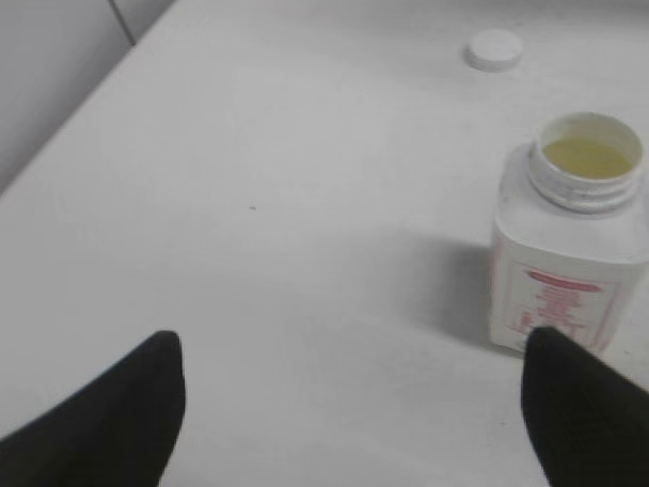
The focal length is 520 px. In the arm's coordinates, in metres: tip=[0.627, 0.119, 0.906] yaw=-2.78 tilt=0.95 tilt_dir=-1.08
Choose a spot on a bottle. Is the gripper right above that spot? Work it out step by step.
Bottle: at (572, 222)
Spot straight below the gripper: (406, 464)
Gap right in the picture ≈ 0.073 m
Gap up in the picture ≈ 0.069 m
Picture right, in the arm's axes = (cos(yaw), sin(yaw)) = (cos(-2.78), sin(-2.78)) = (-0.935, -0.354)
Picture up, in the arm's axes = (-sin(yaw), cos(yaw)) = (0.354, -0.935)
Move = gap right × picture right + gap up × picture up = 0.073 × (-0.935, -0.354) + 0.069 × (0.354, -0.935) = (-0.044, -0.090) m
Target = tip + move = (0.627, 0.119) + (-0.044, -0.090) = (0.583, 0.029) m
Distance to move = √((-0.044)² + (-0.090)²) = 0.100 m
Lined up (within 0.02 m)? 0.100 ≥ 0.02, so no
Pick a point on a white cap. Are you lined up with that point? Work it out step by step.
White cap: at (494, 49)
Spot straight below the gripper: (406, 464)
Gap right in the picture ≈ 0.084 m
Gap up in the picture ≈ 0.302 m
Picture right, in the arm's axes = (cos(yaw), sin(yaw)) = (cos(-2.78), sin(-2.78)) = (-0.935, -0.354)
Picture up, in the arm's axes = (-sin(yaw), cos(yaw)) = (0.354, -0.935)
Move = gap right × picture right + gap up × picture up = 0.084 × (-0.935, -0.354) + 0.302 × (0.354, -0.935) = (0.028, -0.312) m
Target = tip + move = (0.627, 0.119) + (0.028, -0.312) = (0.655, -0.193) m
Distance to move = √(0.028² + (-0.312)²) = 0.313 m
Lined up (within 0.02 m)? 0.313 ≥ 0.02, so no
